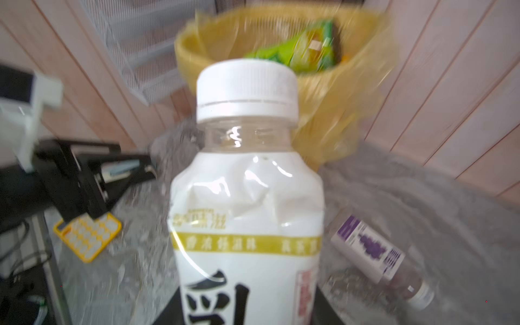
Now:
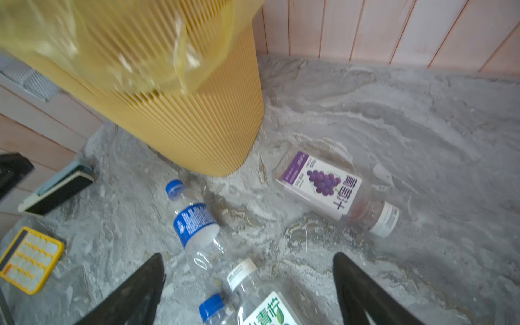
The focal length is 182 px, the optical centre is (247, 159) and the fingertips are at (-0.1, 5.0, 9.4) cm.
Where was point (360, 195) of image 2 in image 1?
[402, 267]
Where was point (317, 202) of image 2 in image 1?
[363, 262]
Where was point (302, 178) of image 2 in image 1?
[354, 238]
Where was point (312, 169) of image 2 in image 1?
[363, 233]
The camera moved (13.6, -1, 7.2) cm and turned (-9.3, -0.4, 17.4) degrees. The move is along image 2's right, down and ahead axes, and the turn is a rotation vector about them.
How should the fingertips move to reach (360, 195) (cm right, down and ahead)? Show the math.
In image 1: (402, 267)
Lens distortion: small
With the camera's turn undone = (402, 267) rotated by (9.3, 0.4, -17.4) degrees = (415, 184)
Parallax in x = 415 - 360 = 55 px
Pixels from centre = 415 - 247 = 168 px
Depth = (focal length * move right - pixels from centre * move ahead) / parallax = (182 * 13.6 - 168 * 7.2) / 55 = (2475.2 - 1209.6) / 55 = 1265.6 / 55 = 23.0 cm
Right of the camera ≈ 14.3 cm
Down from the camera ≈ 4.3 cm
From the fingertips = (right, down, depth) - fingertips = (14.3, 4.3, 23.0) - (-0.1, 5.0, 9.4) = (14.4, -0.7, 13.6) cm
Between the fingers? no
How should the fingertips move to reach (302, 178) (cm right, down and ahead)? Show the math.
In image 1: (354, 238)
Lens distortion: small
With the camera's turn undone = (354, 238) rotated by (9.3, 0.4, -17.4) degrees = (365, 172)
Parallax in x = 365 - 302 = 63 px
Pixels from centre = 365 - 247 = 118 px
Depth = (focal length * move right - pixels from centre * move ahead) / parallax = (182 * 13.6 - 118 * 7.2) / 63 = (2475.2 - 849.6) / 63 = 1625.6 / 63 = 25.8 cm
Right of the camera = (x - centre x) * depth / focal length = (302 - 247) * 25.8 / 182 = 7.8 cm
Down from the camera = (y - centre y) * depth / focal length = (178 - 159) * 25.8 / 182 = 2.7 cm
From the fingertips = (right, down, depth) - fingertips = (7.8, 2.7, 25.8) - (-0.1, 5.0, 9.4) = (7.9, -2.3, 16.4) cm
Between the fingers? no
